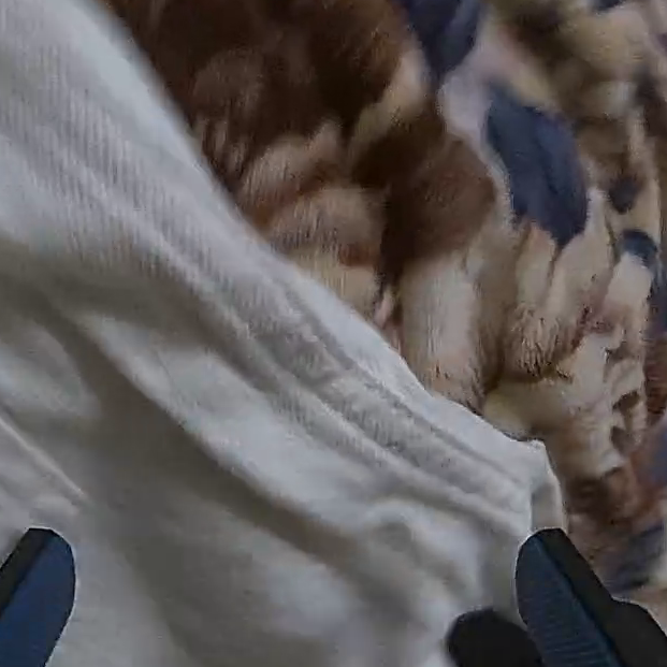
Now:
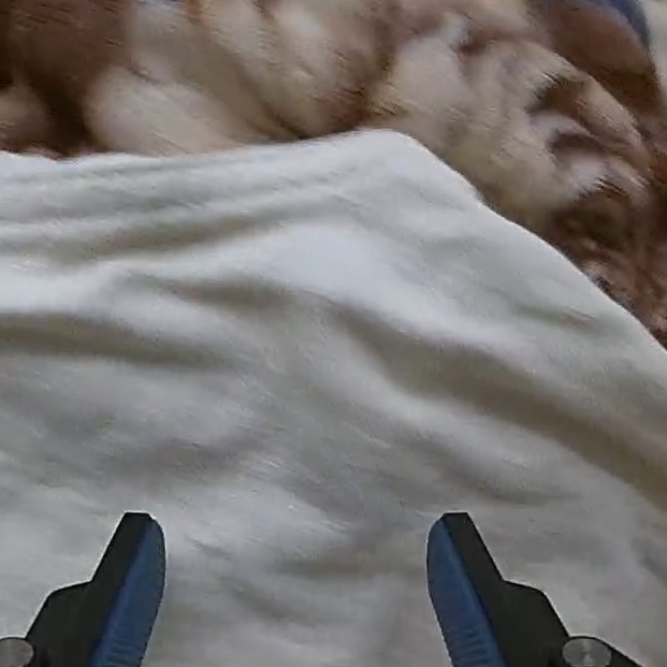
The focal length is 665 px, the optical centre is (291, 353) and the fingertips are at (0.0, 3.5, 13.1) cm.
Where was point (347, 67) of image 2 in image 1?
[557, 335]
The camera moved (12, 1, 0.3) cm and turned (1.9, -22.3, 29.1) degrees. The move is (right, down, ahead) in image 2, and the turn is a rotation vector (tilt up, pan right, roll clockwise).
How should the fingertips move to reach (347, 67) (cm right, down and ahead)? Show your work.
Same point in image 1: (557, 335)
Lens distortion: significant, but it mostly cancels in the depth
Without the rotation = (557, 335) rotated by (-1.9, 22.3, -29.1) degrees = (865, 116)
Parallax in x = 865 − 347 = 518 px
Pixels from centre = 865 − 291 = 574 px
Depth = (focal length × move right − pixels from centre × move ahead) ÷ parallax = (665 × 12 − 574 × 0.3) ÷ 518 = (7980 − 172.2) ÷ 518 = 7807.8 ÷ 518 = 15.1 cm
Right of the camera ≈ 1.4 cm
Down from the camera ≈ -7.0 cm
From the fingertips = (right, down, depth) − fingertips = (1.4, -7.0, 15.1) − (0.0, 3.5, 13.1) = (1.4, -10.5, 2.0) cm
Between the fingers? no
